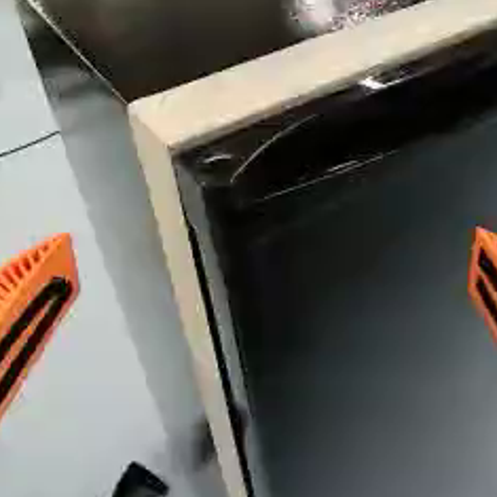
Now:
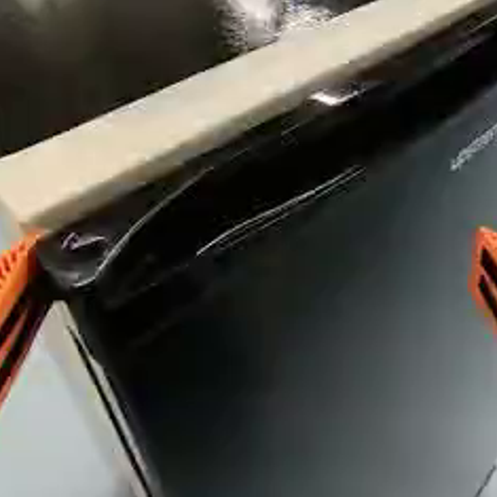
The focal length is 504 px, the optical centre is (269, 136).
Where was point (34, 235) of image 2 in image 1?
[176, 151]
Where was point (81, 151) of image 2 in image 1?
[214, 93]
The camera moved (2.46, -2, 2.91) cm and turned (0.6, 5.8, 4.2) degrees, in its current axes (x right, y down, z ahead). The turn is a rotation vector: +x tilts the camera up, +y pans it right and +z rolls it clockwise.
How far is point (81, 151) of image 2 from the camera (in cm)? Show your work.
Match in image 1: (214, 93)
Lens distortion: small
Without the rotation = (214, 93) rotated by (-0.6, -5.8, -4.2) degrees = (159, 104)
Shift in x = 159 - 81 = 78 px
Pixels from centre = 159 - 269 = -110 px
Depth = (focal length * move right - pixels from centre * move ahead) / shift = (504 * 2.46 - (-110) * 2.91) / 78 = (1239.84 - (-320.1)) / 78 = 1559.94 / 78 = 20.0 cm
